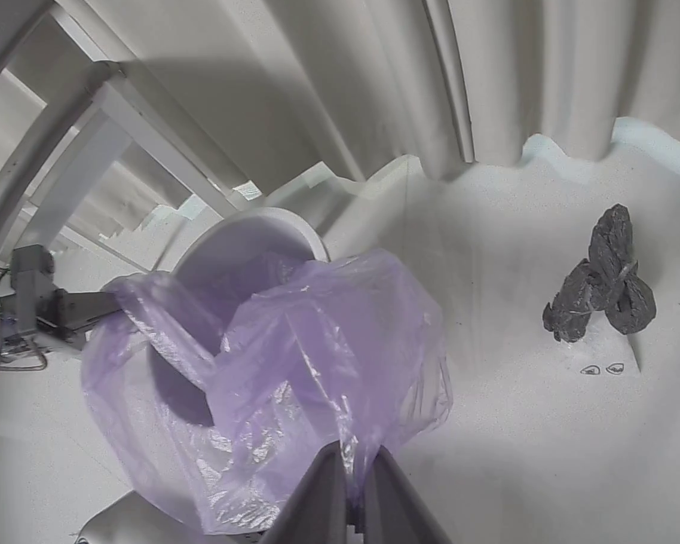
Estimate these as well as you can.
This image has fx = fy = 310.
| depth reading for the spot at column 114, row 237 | 1010 millimetres |
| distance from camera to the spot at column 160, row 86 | 444 millimetres |
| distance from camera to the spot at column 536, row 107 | 418 millimetres |
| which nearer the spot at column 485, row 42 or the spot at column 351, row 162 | the spot at column 485, row 42 |
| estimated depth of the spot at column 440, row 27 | 308 millimetres |
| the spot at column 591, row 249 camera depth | 259 millimetres |
